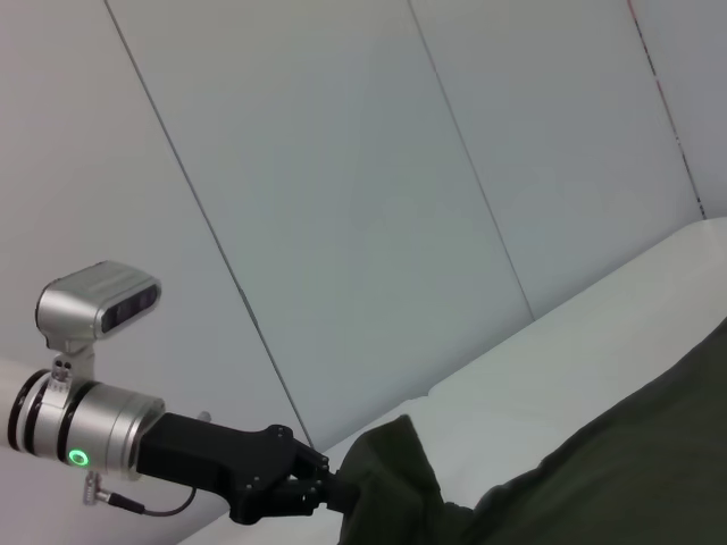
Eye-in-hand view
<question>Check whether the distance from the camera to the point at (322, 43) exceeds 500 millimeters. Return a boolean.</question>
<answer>true</answer>
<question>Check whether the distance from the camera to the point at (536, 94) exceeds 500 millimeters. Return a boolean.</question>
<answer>true</answer>
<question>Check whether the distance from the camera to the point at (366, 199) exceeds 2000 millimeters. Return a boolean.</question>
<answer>false</answer>
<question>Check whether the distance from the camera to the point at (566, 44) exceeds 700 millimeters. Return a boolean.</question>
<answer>true</answer>
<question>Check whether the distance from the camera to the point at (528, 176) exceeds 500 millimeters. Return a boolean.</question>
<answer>true</answer>
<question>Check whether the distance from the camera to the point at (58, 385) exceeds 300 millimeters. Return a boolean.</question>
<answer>true</answer>
